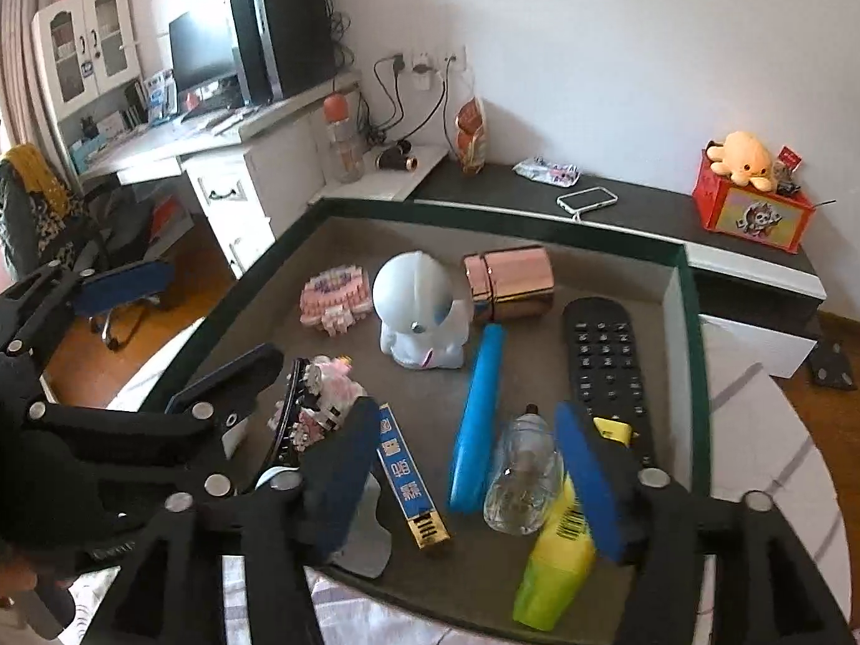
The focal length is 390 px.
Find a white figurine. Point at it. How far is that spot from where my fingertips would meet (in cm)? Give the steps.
Where the fingertips would meet: at (469, 415), depth ≈ 12.9 cm
White figurine: at (423, 328), depth ≈ 19.3 cm
Forward = object depth − fingertip depth = 19.3 − 12.9 = 6.4 cm
Right of the fingertips ≈ -2.2 cm
Down from the fingertips ≈ -2.7 cm
Total distance = √(forward² + right² + down²) = √(6.4² + (-2.2)² + (-2.7)²) = 7.3 cm
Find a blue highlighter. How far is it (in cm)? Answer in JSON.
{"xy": [475, 438], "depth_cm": 16.9}
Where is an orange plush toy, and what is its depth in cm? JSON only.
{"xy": [742, 156], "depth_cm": 70.8}
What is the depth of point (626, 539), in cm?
6.2
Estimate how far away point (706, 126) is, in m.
0.835
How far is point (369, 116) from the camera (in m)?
1.133
